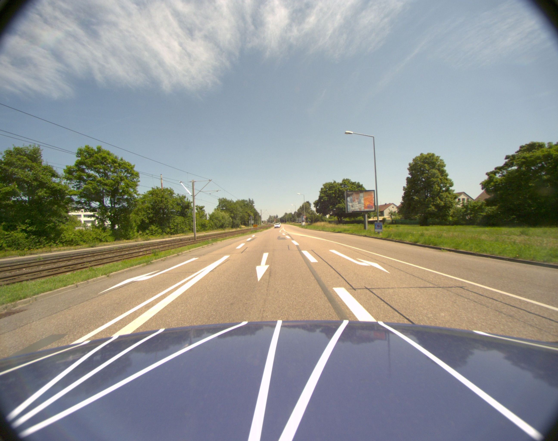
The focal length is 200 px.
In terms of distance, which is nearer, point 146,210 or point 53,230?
point 53,230

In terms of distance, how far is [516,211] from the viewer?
32.4m

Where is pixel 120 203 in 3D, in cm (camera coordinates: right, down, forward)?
(-2159, -257, 2650)

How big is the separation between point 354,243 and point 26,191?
27.1 meters

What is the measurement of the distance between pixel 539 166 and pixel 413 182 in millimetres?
18350

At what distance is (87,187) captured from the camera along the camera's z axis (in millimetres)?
20914

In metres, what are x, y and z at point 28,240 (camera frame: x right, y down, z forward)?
(-21.42, 1.51, 16.68)

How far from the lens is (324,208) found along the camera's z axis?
6324 cm

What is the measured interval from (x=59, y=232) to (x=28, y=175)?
624 centimetres

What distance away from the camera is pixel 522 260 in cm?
715

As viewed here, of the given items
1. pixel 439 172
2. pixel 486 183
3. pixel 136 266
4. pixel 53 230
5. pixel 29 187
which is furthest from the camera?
pixel 439 172

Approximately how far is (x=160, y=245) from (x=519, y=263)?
922 inches

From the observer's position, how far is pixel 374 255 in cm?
967

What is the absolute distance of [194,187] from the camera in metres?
23.8

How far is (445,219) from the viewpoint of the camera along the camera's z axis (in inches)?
1603

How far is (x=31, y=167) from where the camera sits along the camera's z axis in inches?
642

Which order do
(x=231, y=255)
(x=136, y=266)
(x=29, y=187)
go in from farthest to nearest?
(x=29, y=187), (x=231, y=255), (x=136, y=266)

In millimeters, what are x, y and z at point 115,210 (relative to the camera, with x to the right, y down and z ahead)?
(-20348, -1507, 24278)

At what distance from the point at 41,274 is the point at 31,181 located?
1360cm

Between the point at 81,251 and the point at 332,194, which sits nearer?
the point at 81,251

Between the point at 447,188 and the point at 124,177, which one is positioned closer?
the point at 124,177

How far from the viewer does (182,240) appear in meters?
25.0

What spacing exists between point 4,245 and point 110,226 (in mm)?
9714
